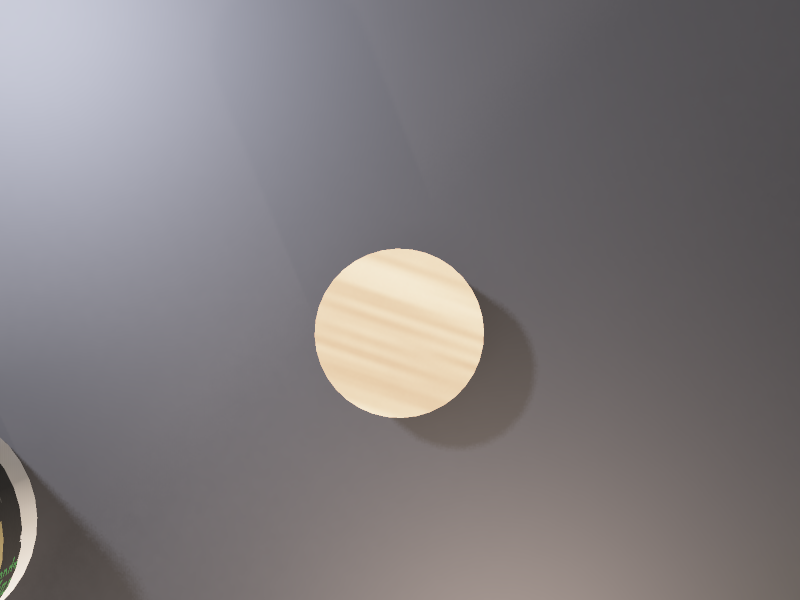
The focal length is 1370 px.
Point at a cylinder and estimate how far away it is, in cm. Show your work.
Pixel: (399, 333)
Edges: (315, 333), (483, 333)
Apparent size = 483 − 315 = 168 px
Physical size ≈ 3.9 cm
Depth = focal length × physical size ÷ apparent size = 1370 × 3.9 ÷ 168 = 31.8 cm
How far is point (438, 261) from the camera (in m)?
0.321
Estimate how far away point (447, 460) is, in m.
0.362
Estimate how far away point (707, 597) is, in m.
0.362
